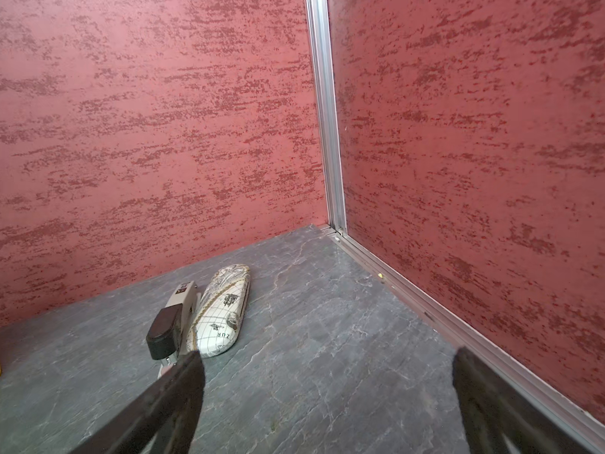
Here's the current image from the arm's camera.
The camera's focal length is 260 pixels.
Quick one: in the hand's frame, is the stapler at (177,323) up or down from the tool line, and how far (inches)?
Go 5.5 inches down.

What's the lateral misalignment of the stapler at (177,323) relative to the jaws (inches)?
My estimate is 6.7 inches left.

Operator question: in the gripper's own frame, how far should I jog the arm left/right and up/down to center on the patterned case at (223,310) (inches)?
Shift 5.2 inches left and 6.0 inches down.

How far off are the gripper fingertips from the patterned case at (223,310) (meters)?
0.271 meters in a straight line.

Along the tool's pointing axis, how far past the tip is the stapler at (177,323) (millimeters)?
151 millimeters ahead.

